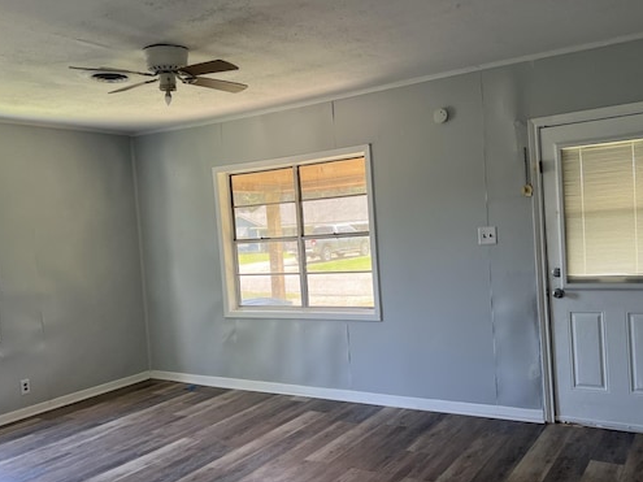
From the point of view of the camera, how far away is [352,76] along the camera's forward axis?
4166 mm

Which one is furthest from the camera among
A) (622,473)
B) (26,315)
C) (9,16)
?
(26,315)

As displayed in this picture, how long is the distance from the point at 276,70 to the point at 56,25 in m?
1.44

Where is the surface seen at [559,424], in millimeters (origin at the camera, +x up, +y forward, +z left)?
(-1234, 3978, -1601)

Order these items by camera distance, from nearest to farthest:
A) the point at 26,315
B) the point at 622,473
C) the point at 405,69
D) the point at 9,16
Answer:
1. the point at 9,16
2. the point at 622,473
3. the point at 405,69
4. the point at 26,315

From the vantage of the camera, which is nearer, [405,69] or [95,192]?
[405,69]

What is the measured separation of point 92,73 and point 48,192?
2041 millimetres

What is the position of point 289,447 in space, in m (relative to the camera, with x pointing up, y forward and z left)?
(-1.38, 3.94, 0.22)

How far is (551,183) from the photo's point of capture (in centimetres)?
394

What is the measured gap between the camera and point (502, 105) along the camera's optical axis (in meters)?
4.09

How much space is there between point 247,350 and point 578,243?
9.79 feet

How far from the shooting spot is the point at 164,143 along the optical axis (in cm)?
580

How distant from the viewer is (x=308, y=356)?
5.07 metres

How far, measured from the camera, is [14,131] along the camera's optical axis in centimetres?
502

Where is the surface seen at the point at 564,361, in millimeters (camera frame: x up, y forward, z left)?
(-808, 3964, -1625)

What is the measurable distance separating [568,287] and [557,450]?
1036mm

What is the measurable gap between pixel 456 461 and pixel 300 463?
95 centimetres

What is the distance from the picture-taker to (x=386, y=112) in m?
4.54

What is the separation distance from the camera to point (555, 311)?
3.98 meters

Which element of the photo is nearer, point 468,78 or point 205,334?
point 468,78

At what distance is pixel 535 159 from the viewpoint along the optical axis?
3983 millimetres

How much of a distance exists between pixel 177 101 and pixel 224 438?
2.53 metres

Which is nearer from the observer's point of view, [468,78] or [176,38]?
[176,38]
